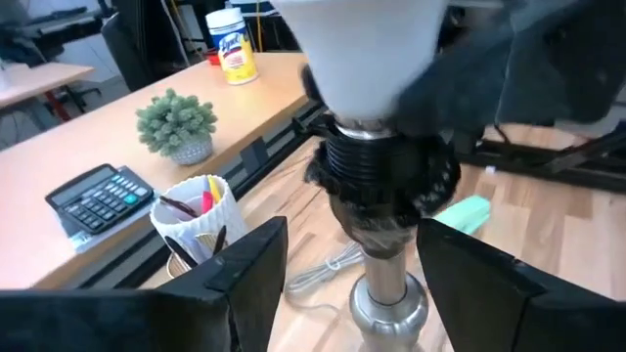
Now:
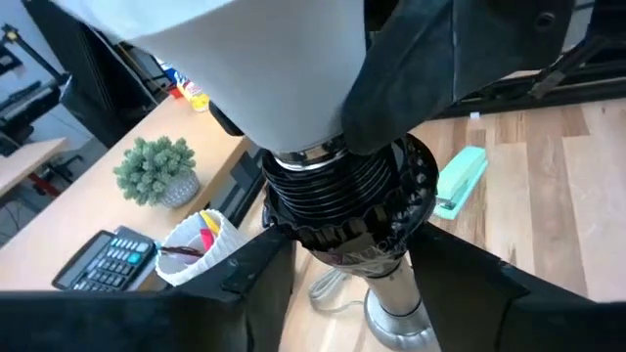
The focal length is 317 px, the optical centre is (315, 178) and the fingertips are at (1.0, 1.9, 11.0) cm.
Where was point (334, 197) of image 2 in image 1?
[373, 167]
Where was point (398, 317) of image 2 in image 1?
[381, 305]
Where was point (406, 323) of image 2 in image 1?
[386, 312]
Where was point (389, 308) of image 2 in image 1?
[376, 295]
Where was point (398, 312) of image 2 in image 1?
[383, 300]
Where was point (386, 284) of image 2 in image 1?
[384, 267]
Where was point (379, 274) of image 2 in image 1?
[385, 251]
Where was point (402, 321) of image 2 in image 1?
[383, 309]
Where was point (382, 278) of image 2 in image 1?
[383, 260]
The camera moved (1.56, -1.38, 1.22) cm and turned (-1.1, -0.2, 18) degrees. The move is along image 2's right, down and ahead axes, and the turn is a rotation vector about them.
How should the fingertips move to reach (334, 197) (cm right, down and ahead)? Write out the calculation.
Match in image 1: (373, 167)
Lens distortion: small
With the camera's turn undone = (373, 167) rotated by (1.1, 0.2, -18) degrees = (367, 143)
Parallax in y = 143 - 197 = -54 px
Pixels from centre = 143 - 178 = -35 px
Depth = (focal length · move down - pixels from centre · move ahead) / parallax = (317 · (-1.38) - (-35) · 1.22) / (-54) = (-437.46 - (-42.7)) / (-54) = -394.76 / (-54) = 7.3 cm
Right of the camera = (x - centre x) · depth / focal length = (334 - 315) · 7.3 / 317 = 0.4 cm
Down from the camera = (y - centre y) · depth / focal length = (197 - 178) · 7.3 / 317 = 0.4 cm
From the fingertips = (right, down, depth) - fingertips = (0.4, 0.4, 7.3) - (1.0, 1.9, 11.0) = (-0.6, -1.5, -3.7) cm
Is that point where the fingertips would close? no
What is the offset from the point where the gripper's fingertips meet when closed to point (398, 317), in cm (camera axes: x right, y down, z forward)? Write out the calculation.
Match in image 1: (381, 305)
Lens distortion: small
With the camera's turn undone = (381, 305) rotated by (1.1, 0.2, -18) degrees = (417, 272)
Parallax in y = 272 - 317 = -45 px
Pixels from centre = 272 - 178 = 94 px
Depth = (focal length · move down - pixels from centre · move ahead) / parallax = (317 · (-1.38) - 94 · 1.22) / (-45) = (-437.46 - 114.68) / (-45) = -552.14 / (-45) = 12.3 cm
Right of the camera = (x - centre x) · depth / focal length = (398 - 315) · 12.3 / 317 = 3.2 cm
Down from the camera = (y - centre y) · depth / focal length = (317 - 178) · 12.3 / 317 = 5.4 cm
From the fingertips = (right, down, depth) - fingertips = (3.2, 5.4, 12.3) - (1.0, 1.9, 11.0) = (2.2, 3.5, 1.3) cm
Is that point where the fingertips would close? no
